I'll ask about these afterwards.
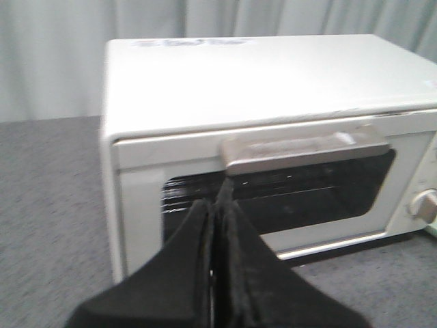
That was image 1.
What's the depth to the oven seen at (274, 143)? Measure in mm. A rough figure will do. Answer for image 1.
247 millimeters

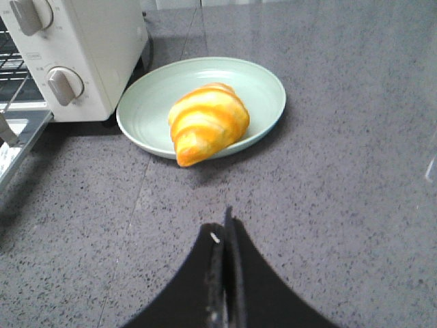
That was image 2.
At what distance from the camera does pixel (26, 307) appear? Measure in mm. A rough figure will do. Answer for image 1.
327 millimeters

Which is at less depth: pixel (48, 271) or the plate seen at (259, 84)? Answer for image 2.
Pixel (48, 271)

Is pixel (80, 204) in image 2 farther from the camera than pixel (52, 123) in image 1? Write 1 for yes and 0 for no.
0

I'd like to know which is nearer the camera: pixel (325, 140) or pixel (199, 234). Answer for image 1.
Pixel (199, 234)

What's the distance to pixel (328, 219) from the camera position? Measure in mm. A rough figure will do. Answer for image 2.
289 millimeters

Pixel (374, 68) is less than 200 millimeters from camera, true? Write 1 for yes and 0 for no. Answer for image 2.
0

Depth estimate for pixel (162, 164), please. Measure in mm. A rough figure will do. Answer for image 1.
246 millimeters

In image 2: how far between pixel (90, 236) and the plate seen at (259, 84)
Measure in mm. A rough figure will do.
263 millimeters

